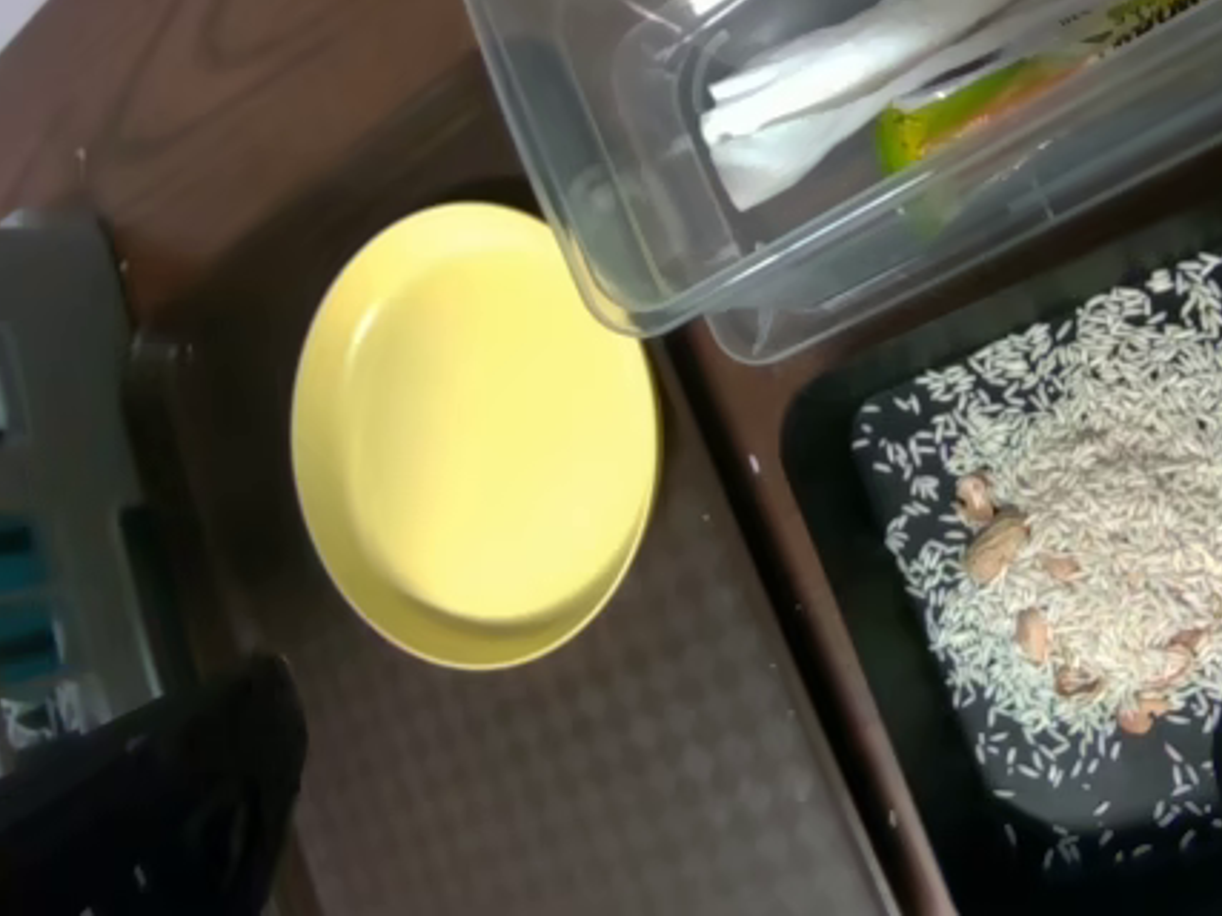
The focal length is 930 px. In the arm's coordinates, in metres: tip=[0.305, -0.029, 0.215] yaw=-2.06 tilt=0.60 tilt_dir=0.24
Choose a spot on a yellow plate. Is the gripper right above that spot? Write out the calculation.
Yellow plate: pixel (473, 405)
Where the gripper would land: (1037, 511)
Error right in the image ≈ -0.225 m
Error up in the image ≈ 0.033 m
Image right, in the arm's axes = (cos(yaw), sin(yaw)) = (cos(-2.06), sin(-2.06)) = (-0.470, -0.883)
Image up, in the arm's axes = (-sin(yaw), cos(yaw)) = (0.883, -0.470)
Move = error right · image right + error up · image up = -0.225 · (-0.470, -0.883) + 0.033 · (0.883, -0.470) = (0.135, 0.183) m
Target = tip + move = (0.305, -0.029) + (0.135, 0.183) = (0.440, 0.154) m
Distance to move = √(0.135² + 0.183²) = 0.227 m
Lined up (within 0.02 m)? 0.227 ≥ 0.02, so no
